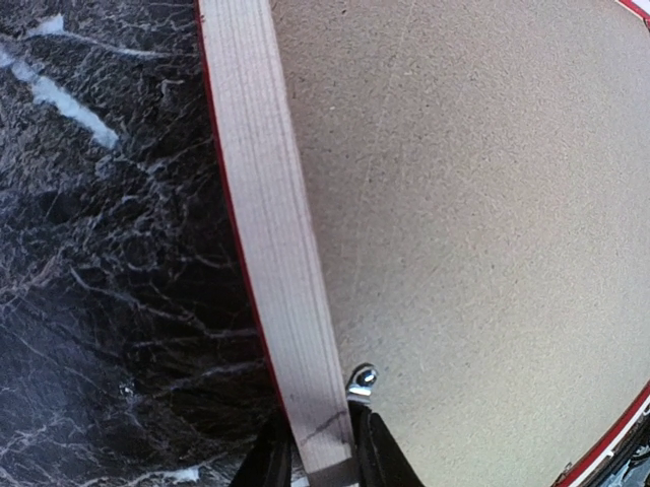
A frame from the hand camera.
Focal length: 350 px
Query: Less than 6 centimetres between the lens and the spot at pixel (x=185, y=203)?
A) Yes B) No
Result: B
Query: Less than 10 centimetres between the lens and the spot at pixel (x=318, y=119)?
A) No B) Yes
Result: B
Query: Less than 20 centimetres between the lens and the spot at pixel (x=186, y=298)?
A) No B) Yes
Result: B
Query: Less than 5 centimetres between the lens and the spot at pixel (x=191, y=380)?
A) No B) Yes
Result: A
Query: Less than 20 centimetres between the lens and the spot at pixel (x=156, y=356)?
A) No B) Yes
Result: B
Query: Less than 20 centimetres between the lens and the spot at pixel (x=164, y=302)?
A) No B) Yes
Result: B
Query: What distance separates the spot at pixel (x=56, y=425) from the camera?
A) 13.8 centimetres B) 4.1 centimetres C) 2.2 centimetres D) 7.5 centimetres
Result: D
